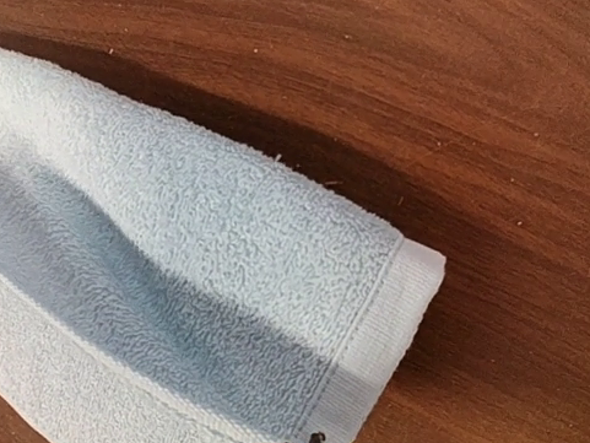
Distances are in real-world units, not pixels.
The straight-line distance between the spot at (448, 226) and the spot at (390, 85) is 5.9 centimetres.
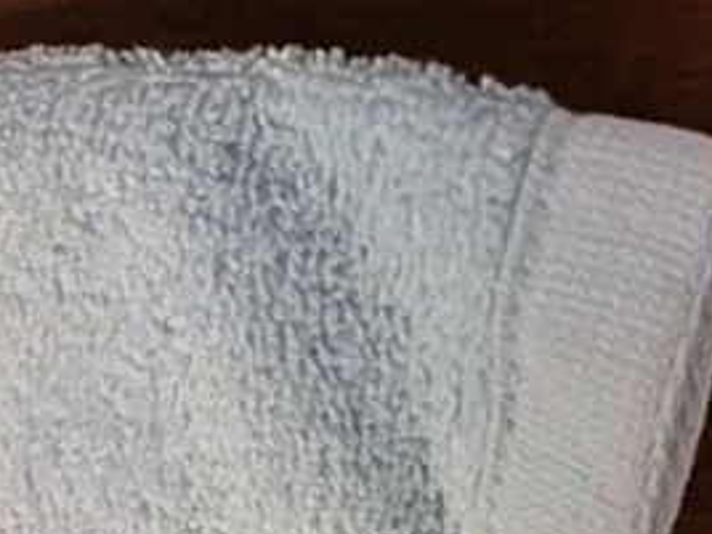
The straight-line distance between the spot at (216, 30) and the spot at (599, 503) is 6.7 centimetres.
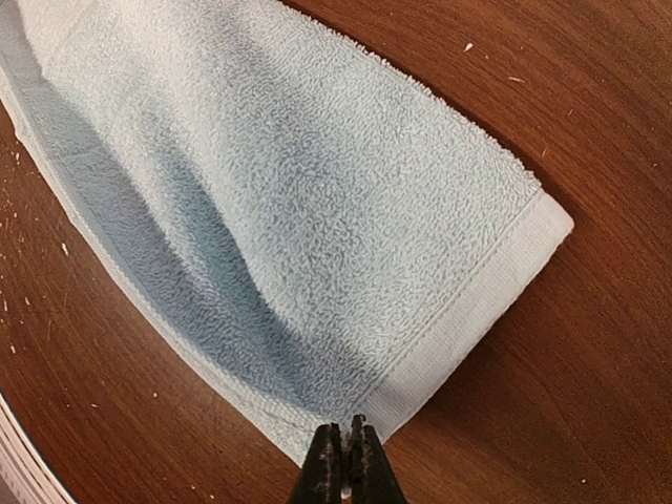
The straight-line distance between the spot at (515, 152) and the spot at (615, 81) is 6.6 centimetres.
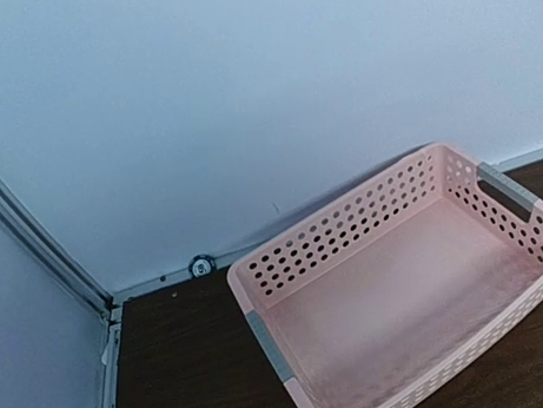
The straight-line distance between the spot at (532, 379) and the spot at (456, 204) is 23.6 centimetres.
